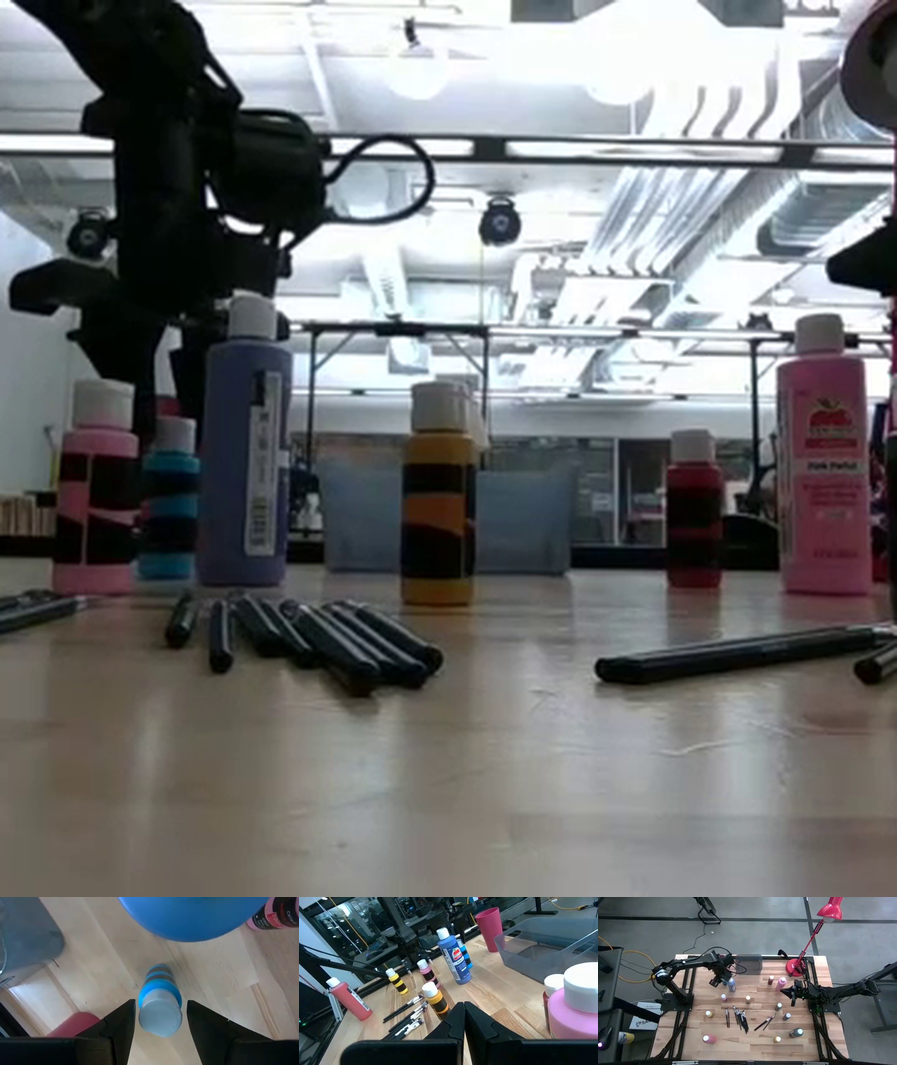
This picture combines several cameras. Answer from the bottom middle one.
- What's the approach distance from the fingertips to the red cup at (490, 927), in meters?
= 0.415
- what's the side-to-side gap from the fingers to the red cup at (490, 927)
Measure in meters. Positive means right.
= 0.110
